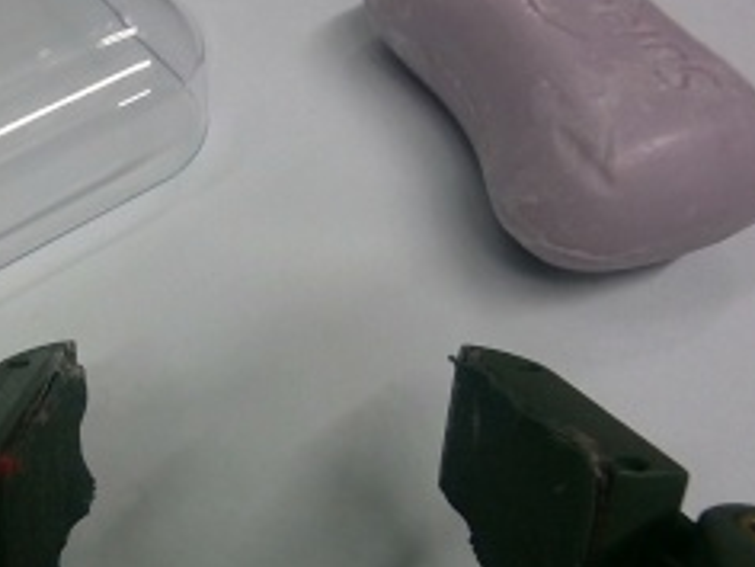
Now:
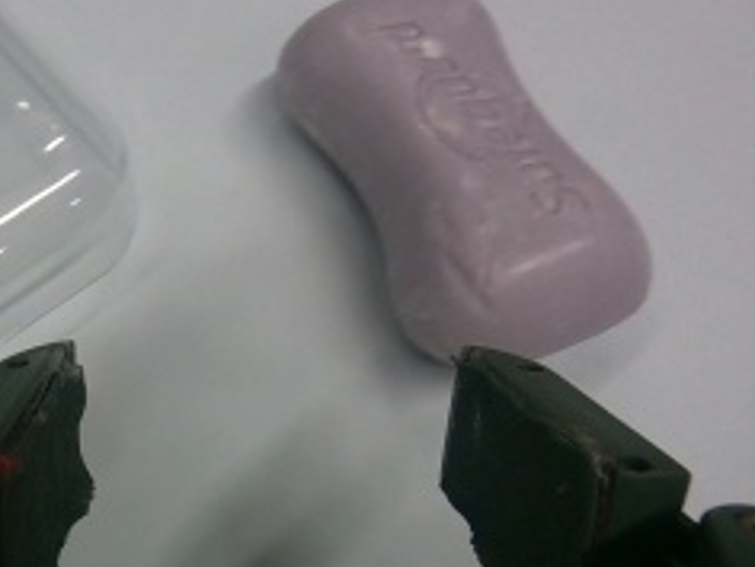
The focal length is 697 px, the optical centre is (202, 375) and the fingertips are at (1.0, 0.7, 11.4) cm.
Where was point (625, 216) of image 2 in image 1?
out of view
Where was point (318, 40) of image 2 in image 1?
out of view
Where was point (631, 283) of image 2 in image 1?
out of view
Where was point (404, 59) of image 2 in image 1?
out of view
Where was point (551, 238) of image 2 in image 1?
[680, 111]
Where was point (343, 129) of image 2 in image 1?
[436, 28]
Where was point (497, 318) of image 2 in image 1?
[621, 195]
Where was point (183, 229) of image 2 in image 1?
[258, 138]
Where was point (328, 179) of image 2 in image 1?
[413, 98]
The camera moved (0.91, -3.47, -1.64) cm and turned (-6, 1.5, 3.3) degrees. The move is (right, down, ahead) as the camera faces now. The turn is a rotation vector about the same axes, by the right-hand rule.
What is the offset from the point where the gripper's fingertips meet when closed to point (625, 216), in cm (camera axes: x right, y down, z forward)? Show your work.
Match in image 1: out of view, so can't triangulate
Depth ≈ 13.2 cm
Right of the camera = (x - centre x) * depth / focal length = (625 - 202) * 13.2 / 697 = 8.0 cm
Down from the camera = (y - centre y) * depth / focal length = (216 - 375) * 13.2 / 697 = -3.0 cm
Offset = (right, down, depth) - fingertips = (8.0, -3.0, 13.2) - (1.0, 0.7, 11.4) = (7.0, -3.7, 1.8) cm
Would closing now pinch that exact spot? no
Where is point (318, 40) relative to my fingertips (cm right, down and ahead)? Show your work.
Match in image 1: out of view, so can't triangulate
Depth ≈ 15.0 cm
Right of the camera = (x - centre x) * depth / focal length = (318 - 202) * 15.0 / 697 = 2.5 cm
Down from the camera = (y - centre y) * depth / focal length = (40 - 375) * 15.0 / 697 = -7.2 cm
Offset = (right, down, depth) - fingertips = (2.5, -7.2, 15.0) - (1.0, 0.7, 11.4) = (1.5, -7.9, 3.6) cm
Would closing now pinch that exact spot? no
